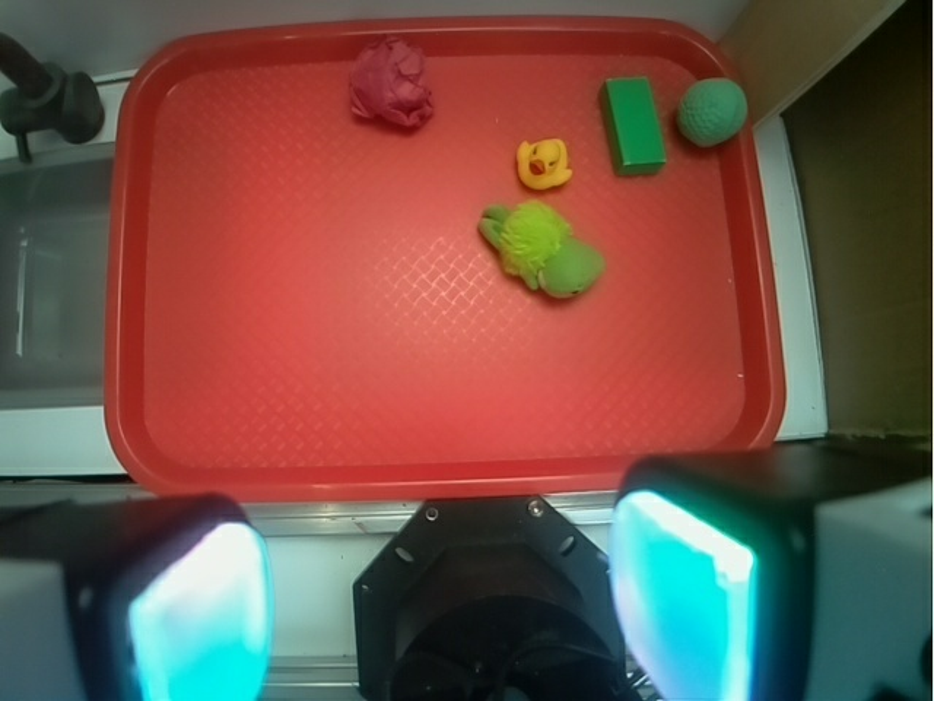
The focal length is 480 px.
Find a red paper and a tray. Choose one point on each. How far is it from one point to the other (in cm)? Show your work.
Red paper: pixel (391, 82), depth: about 29.7 cm
Tray: pixel (294, 367), depth: about 29.8 cm
Gap across the image: about 18.9 cm
Depth gap = 29.8 - 29.7 = 0.1 cm
Total distance = sqrt(gap across the image^2 + depth gap^2) = sqrt(18.9^2 + 0.1^2) = 18.9 cm
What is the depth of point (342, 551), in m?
0.30
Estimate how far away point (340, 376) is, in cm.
29.7
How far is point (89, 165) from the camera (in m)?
0.32
